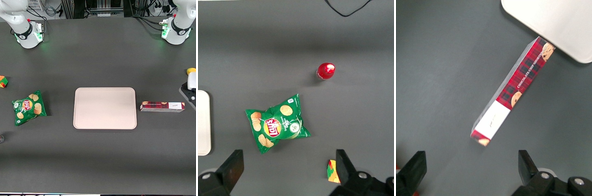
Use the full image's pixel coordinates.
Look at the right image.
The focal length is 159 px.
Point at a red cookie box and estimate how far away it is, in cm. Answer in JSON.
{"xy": [514, 87], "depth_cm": 31.1}
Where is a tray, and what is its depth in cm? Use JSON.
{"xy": [567, 24], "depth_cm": 37.5}
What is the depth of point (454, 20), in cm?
37.8
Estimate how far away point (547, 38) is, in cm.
37.8
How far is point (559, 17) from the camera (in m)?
0.371
